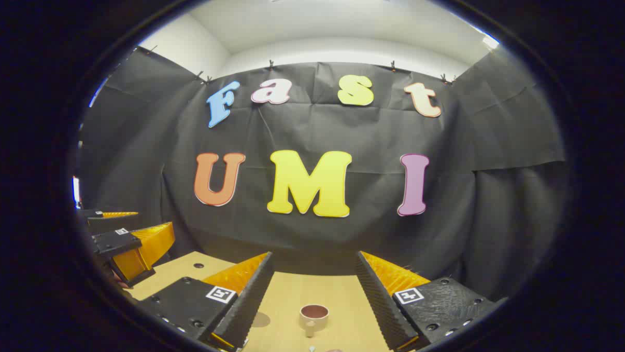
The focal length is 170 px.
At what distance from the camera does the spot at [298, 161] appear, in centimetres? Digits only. 73.1
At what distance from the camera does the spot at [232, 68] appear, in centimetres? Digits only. 96.2
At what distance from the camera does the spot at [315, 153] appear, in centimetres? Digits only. 73.5
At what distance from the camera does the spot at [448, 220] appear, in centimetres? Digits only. 59.4
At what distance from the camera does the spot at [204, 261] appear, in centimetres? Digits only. 59.0
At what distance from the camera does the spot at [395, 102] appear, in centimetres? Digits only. 78.2
